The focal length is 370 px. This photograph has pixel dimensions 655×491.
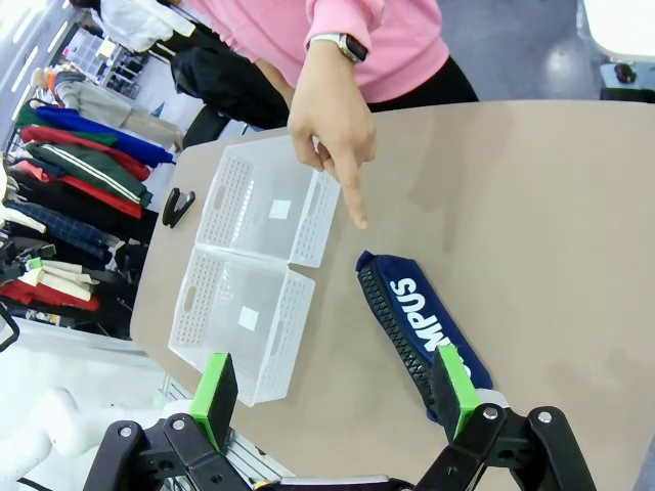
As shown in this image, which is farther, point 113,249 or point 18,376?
point 113,249

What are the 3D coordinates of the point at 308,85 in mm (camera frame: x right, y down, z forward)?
(-19, -166, 343)

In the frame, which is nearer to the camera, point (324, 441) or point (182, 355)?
point (324, 441)

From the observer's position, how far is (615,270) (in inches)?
12.31

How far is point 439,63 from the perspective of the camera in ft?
2.068

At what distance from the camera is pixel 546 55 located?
4.255 ft

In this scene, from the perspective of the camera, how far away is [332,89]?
339mm

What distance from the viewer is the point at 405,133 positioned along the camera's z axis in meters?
0.542

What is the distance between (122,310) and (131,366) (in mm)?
940

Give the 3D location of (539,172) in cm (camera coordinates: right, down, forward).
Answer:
(25.9, -9.8, 39.6)

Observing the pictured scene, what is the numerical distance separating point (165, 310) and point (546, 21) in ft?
6.493

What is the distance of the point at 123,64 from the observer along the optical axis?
4305 mm

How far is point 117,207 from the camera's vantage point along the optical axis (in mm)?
1776

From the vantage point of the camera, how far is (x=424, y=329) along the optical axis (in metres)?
0.411

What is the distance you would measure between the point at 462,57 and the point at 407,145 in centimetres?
144.4

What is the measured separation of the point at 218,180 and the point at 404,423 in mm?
572

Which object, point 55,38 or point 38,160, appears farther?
point 55,38

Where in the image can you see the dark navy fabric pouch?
[413,323]
